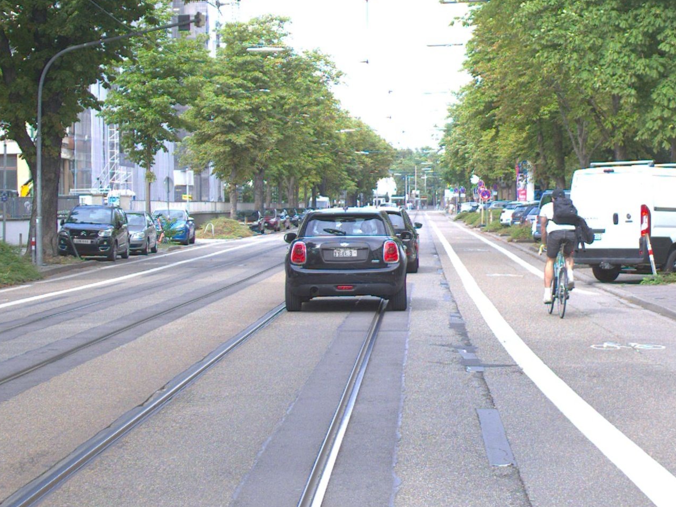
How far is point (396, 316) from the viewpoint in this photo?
2446 cm

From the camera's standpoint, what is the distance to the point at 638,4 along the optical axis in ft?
150

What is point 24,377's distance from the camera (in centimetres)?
1638

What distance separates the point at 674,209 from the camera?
1358 inches

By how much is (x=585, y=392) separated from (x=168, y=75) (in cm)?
5263

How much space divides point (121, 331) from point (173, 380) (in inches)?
240

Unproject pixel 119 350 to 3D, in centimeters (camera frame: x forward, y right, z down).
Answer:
(1912, -228, 101)

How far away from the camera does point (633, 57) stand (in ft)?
145

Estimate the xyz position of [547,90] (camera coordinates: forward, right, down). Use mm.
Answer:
(71434, 8202, -6344)

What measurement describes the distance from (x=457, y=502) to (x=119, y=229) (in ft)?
147

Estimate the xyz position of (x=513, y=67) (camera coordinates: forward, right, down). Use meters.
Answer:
(71.16, 6.82, -7.21)

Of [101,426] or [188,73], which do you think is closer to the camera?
[101,426]

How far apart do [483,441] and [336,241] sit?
1294 centimetres

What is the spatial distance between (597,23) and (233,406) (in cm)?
3242

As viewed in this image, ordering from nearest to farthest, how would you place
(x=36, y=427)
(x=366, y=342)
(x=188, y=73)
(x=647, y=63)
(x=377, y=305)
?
(x=36, y=427), (x=366, y=342), (x=377, y=305), (x=647, y=63), (x=188, y=73)

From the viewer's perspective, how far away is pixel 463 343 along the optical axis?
19963 millimetres

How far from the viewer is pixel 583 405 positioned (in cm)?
1382

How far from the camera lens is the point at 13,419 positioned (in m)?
13.1

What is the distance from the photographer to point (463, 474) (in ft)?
33.8

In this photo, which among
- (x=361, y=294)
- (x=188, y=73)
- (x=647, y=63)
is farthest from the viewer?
(x=188, y=73)

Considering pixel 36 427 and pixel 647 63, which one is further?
pixel 647 63

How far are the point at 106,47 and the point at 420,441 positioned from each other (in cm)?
3840

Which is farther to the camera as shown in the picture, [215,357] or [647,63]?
[647,63]
